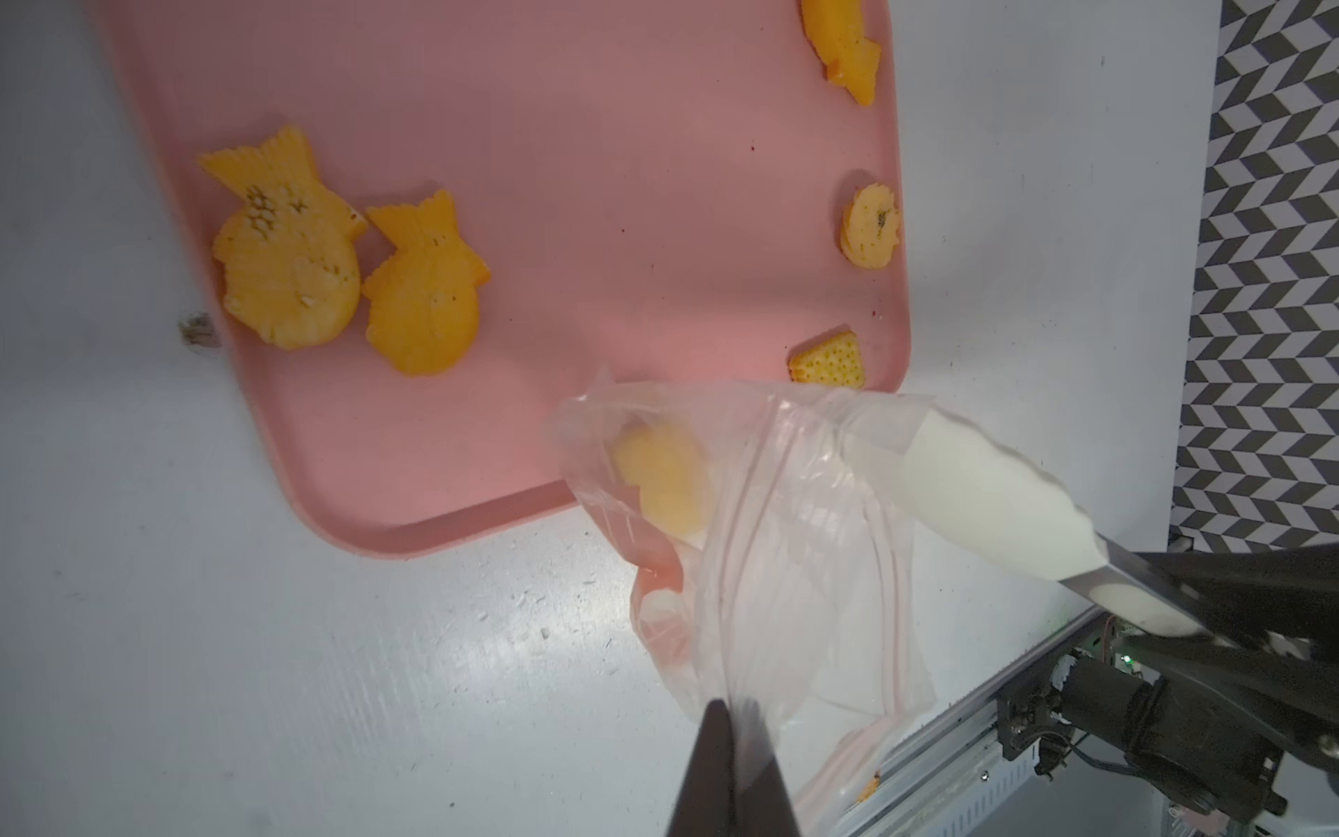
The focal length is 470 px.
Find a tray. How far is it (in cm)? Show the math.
Position in the image: (580, 183)
Edge pixels: (200, 279), (907, 279)
Size in pixels = 907 - 200 = 707 px
Actual size ≈ 32.4 cm
Depth = focal length · actual size / size in pixels = 470 · 32.4 / 707 = 21.5 cm
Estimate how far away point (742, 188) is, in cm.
24.0
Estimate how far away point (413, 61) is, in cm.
17.0
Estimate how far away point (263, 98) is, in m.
0.15
